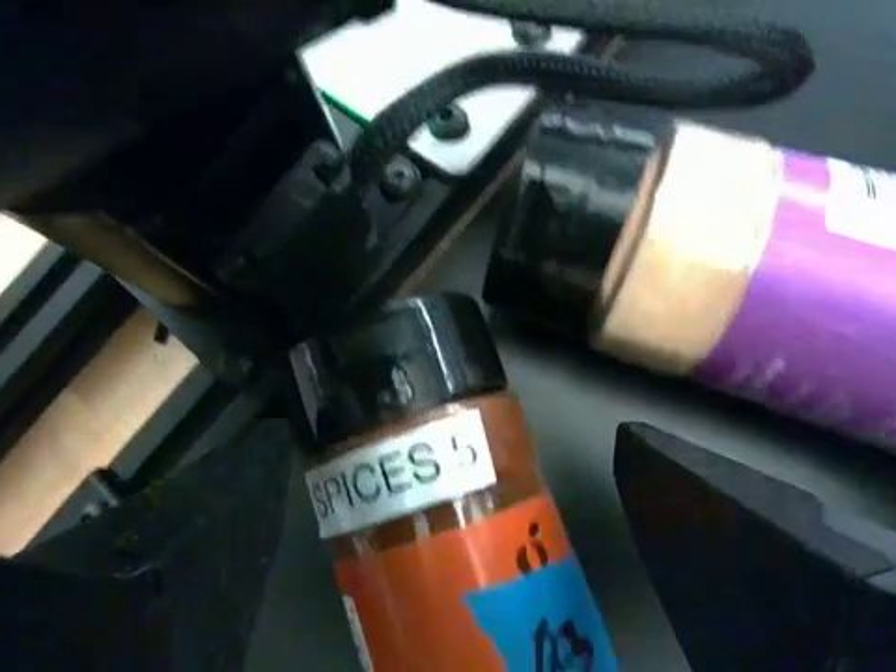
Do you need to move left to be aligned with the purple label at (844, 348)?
no
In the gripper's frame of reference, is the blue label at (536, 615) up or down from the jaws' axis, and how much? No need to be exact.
2 centimetres down
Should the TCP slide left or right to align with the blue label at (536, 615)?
right
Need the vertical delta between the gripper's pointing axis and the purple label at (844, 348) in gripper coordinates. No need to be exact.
2 centimetres up
